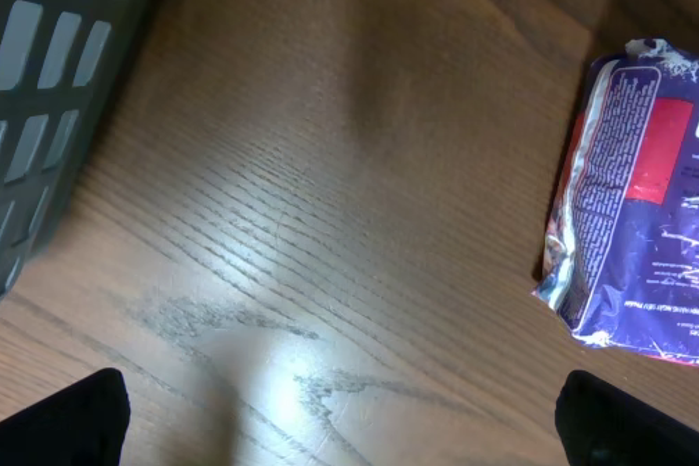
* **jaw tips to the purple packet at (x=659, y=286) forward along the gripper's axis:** 3.2 in
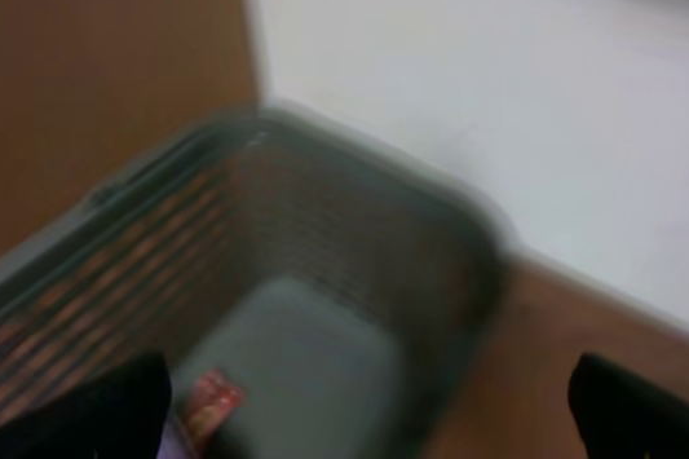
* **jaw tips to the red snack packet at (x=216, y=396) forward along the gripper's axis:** 10.5 in
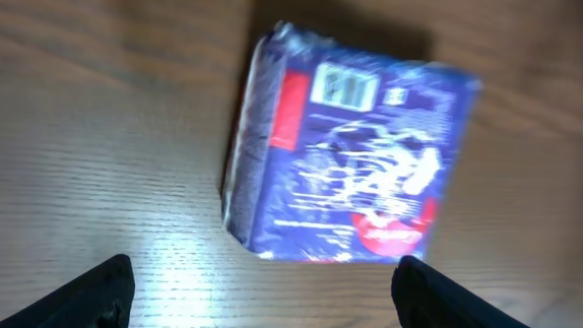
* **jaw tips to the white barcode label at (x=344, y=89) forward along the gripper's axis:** 4.0 in
